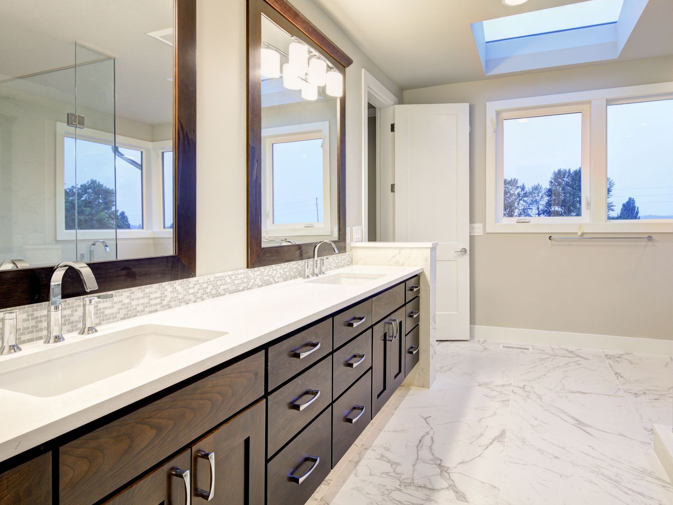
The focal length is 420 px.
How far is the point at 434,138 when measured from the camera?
373 cm

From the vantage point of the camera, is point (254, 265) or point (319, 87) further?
point (319, 87)

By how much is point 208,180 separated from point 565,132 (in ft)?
10.7

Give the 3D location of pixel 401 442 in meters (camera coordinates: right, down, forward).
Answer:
(0.33, 0.94, 2.06)

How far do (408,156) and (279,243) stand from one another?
2.06 m

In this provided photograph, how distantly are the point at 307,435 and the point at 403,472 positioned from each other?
28.3 inches

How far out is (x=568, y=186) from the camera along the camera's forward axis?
140 inches

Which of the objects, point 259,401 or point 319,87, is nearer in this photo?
point 259,401

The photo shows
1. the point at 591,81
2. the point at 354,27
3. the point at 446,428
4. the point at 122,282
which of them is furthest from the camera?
the point at 591,81

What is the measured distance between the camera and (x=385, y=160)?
3860 mm

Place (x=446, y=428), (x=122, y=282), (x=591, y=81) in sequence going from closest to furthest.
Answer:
(x=122, y=282) < (x=446, y=428) < (x=591, y=81)

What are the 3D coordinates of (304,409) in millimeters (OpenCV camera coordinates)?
(-96, 488, 1315)

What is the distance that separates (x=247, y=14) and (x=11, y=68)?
1.10 metres

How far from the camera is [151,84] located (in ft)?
4.66

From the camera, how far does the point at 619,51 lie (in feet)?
10.3

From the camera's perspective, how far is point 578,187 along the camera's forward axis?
11.6 ft

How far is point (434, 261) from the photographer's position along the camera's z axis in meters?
2.76

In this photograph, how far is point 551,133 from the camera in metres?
3.63

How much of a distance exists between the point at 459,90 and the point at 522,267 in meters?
1.75

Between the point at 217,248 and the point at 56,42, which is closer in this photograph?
the point at 56,42

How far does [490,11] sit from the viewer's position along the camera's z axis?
2.54m

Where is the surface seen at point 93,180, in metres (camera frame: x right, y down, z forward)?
(-0.69, -0.21, 1.24)

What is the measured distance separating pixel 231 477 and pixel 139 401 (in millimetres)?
353
